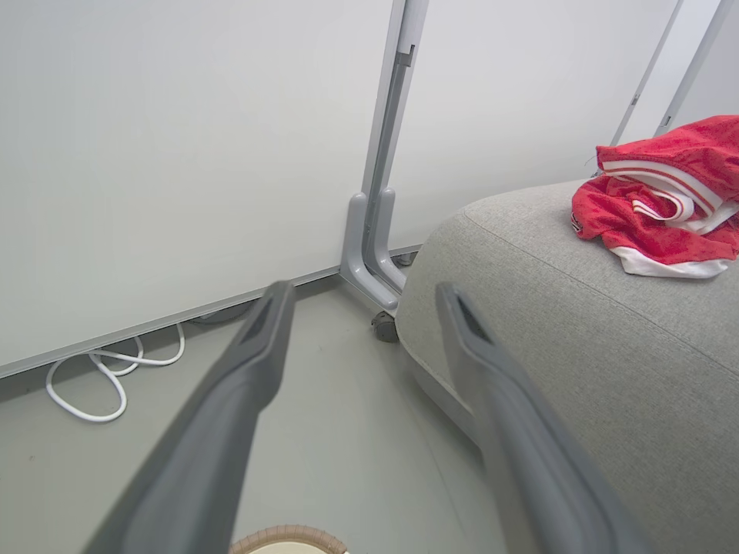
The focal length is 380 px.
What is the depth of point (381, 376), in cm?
66.1
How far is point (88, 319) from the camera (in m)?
0.51
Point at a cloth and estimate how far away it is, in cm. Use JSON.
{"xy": [683, 189], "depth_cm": 36.4}
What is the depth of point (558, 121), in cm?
103.9
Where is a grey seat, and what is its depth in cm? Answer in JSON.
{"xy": [700, 375], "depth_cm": 29.9}
